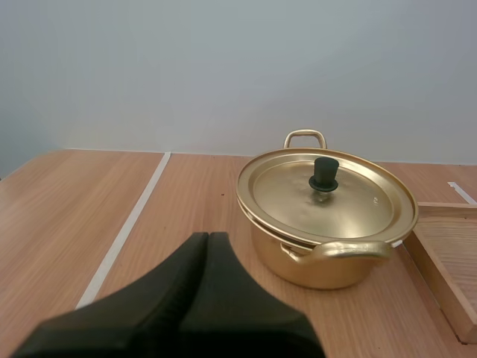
For someone standing in front of the camera and facing it, is the black knob to their left or right?
A) left
B) right
=> A)
Is the gold pot at (329, 212) closer to the image's right edge than to its left edge?
A) yes
B) no
=> A)
Would the NumPy slice img[:, :img.shape[1] // 2] include the gold lid?
A) yes
B) no
=> B)
